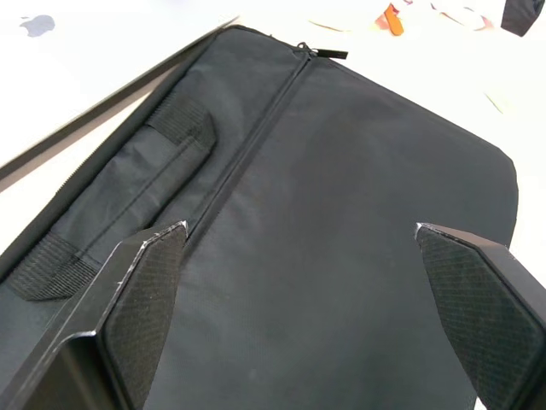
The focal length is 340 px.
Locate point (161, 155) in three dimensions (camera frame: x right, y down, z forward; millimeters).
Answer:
(-78, -32, 237)

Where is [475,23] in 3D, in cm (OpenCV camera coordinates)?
(24.3, -21.2, 39.7)

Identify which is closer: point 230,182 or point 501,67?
point 230,182

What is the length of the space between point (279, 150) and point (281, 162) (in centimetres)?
1.0

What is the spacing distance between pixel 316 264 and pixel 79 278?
0.149 metres

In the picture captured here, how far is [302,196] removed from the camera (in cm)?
25.0

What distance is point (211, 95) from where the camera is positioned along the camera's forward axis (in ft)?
0.852

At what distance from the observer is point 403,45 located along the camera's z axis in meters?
0.360

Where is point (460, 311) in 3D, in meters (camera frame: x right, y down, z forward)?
(0.046, 0.027, 0.081)

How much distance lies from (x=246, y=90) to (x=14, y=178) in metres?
0.177

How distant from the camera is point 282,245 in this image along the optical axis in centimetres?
23.0

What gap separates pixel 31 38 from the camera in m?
0.283

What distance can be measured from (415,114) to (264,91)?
0.140m

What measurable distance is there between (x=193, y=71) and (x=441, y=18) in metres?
0.309

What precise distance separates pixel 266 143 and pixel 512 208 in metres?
0.209

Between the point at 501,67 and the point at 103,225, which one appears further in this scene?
the point at 501,67

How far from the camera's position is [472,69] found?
357 millimetres

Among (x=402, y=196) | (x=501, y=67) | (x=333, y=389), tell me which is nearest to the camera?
(x=333, y=389)

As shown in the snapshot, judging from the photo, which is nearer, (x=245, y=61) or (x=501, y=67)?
(x=245, y=61)

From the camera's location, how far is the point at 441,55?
361 mm

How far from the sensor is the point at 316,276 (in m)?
0.222

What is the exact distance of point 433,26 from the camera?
382 mm

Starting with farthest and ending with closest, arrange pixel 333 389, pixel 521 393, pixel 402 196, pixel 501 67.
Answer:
pixel 501 67, pixel 402 196, pixel 333 389, pixel 521 393
